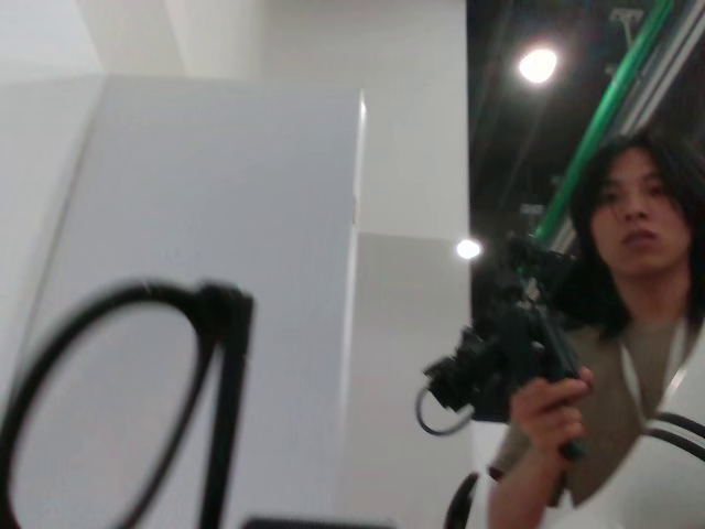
Prompt: Which one is less deep in the scene, the spot at pixel (684, 105) or the spot at pixel (549, 24)?
Response: the spot at pixel (684, 105)

Prompt: how far is it the spot at pixel (410, 270) to the spot at pixel (690, 299)
I need it in metres.
Response: 0.97 meters

Prompt: How much distance separates the camera from the spot at pixel (302, 154), in metres?
Response: 0.92 meters

